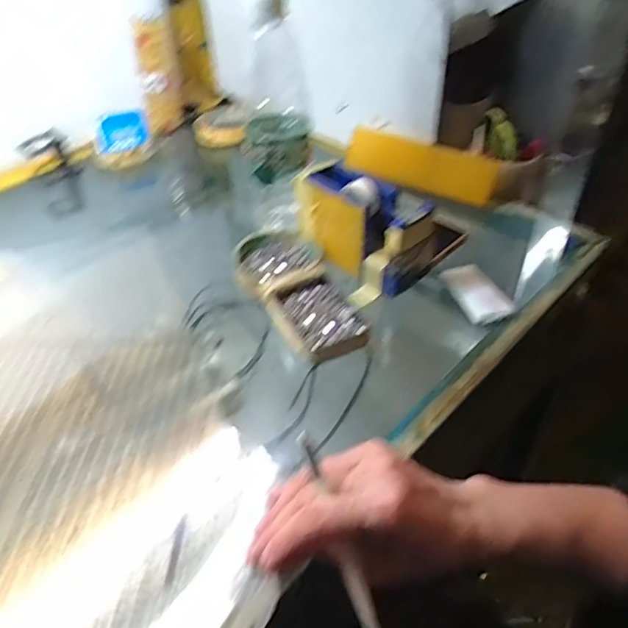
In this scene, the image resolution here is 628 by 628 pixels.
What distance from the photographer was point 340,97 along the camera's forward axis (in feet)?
2.310

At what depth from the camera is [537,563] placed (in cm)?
34.4

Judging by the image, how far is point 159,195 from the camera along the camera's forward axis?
34.26 inches

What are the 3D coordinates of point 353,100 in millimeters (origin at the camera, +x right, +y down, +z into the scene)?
(50, -271, 692)

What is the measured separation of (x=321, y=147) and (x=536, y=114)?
32.2cm

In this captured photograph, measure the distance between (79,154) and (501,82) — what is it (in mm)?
587

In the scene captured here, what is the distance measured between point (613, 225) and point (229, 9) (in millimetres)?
758

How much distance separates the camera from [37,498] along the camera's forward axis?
35.9cm

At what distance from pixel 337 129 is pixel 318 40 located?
0.123m

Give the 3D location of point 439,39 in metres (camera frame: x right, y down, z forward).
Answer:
(0.130, -0.284, 0.564)

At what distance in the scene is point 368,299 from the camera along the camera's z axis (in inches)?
19.72

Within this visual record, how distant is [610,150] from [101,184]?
2.414 ft

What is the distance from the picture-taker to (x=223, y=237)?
3.322 feet

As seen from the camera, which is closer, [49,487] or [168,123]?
[49,487]

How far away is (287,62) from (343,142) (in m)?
0.126

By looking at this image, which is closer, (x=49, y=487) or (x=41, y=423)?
(x=49, y=487)

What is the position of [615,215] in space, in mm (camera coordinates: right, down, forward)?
(542, -176, 979)

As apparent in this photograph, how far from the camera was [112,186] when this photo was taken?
764 mm

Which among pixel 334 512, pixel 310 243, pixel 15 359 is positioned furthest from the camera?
pixel 310 243

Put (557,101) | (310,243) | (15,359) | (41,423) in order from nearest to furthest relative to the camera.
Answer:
(41,423) < (15,359) < (310,243) < (557,101)

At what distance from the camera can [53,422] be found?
40.4 cm

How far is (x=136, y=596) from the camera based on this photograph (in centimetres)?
30.8

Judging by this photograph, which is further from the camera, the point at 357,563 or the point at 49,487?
the point at 49,487
